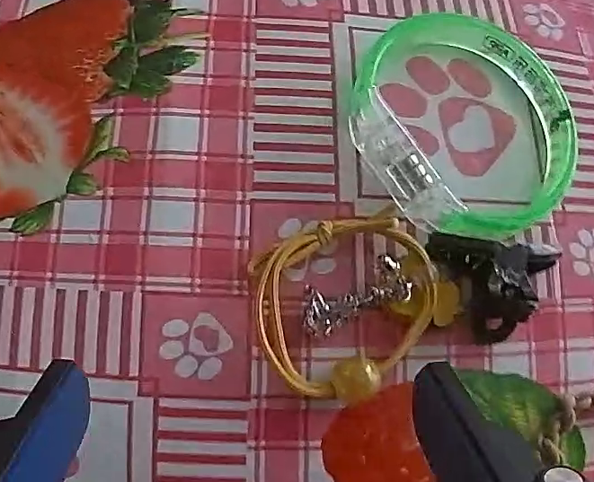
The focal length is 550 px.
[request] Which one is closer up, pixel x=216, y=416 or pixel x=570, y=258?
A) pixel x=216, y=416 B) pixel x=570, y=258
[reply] A
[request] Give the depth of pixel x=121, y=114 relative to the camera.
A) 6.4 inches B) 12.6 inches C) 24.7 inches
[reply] A
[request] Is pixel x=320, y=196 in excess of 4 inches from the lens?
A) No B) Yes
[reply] B
